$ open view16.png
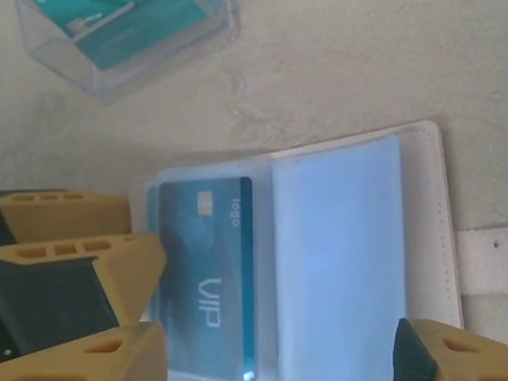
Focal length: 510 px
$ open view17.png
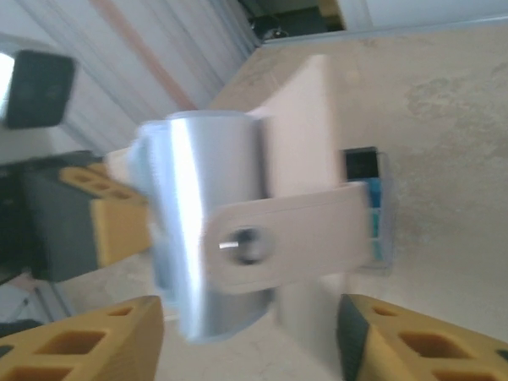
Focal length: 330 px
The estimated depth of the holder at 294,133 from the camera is 12 centimetres.
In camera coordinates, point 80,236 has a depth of 16 centimetres.
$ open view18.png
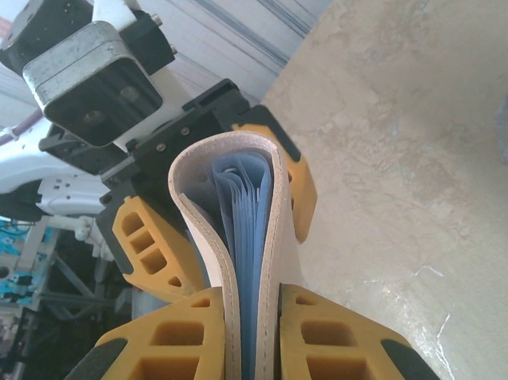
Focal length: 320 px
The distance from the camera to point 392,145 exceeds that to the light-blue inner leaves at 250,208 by 30 centimetres.
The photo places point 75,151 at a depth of 27 centimetres.
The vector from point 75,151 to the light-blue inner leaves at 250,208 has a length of 24 centimetres.
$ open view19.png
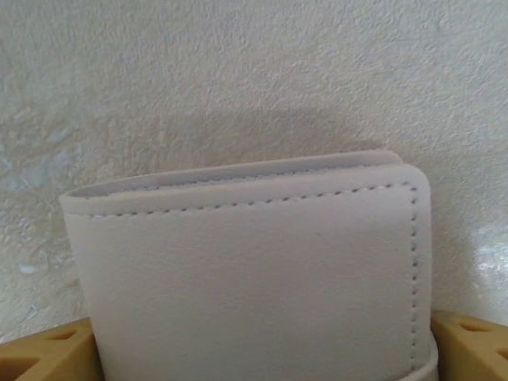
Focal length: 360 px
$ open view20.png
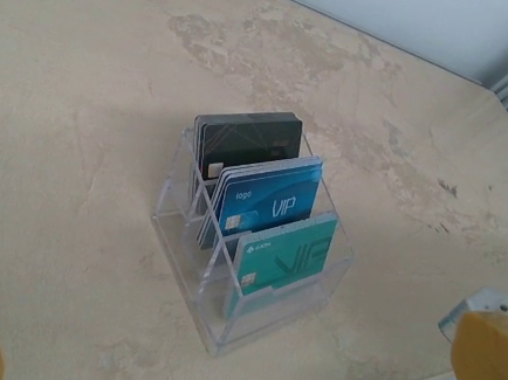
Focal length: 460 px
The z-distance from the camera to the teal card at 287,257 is 29 centimetres.
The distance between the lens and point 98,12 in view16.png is 26 centimetres.
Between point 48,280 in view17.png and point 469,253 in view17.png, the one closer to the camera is point 48,280 in view17.png.
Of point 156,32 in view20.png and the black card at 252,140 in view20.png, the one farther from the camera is point 156,32 in view20.png.
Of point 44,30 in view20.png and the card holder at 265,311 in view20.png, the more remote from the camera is point 44,30 in view20.png.
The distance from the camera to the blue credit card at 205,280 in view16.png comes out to 23 centimetres.
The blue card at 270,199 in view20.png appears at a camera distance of 29 centimetres.
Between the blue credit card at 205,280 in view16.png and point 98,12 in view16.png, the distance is 15 centimetres.
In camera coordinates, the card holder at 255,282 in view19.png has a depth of 6 centimetres.
